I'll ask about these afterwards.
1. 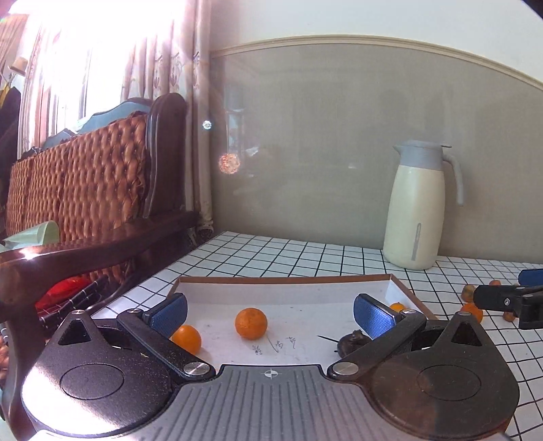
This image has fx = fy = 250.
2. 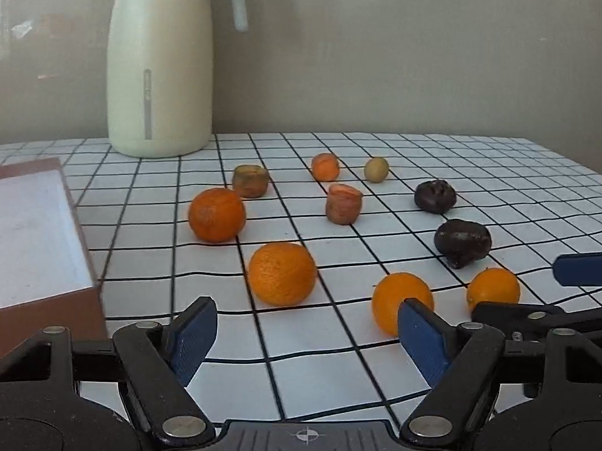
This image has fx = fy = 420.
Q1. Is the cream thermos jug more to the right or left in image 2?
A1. left

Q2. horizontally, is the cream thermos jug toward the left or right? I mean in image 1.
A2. right

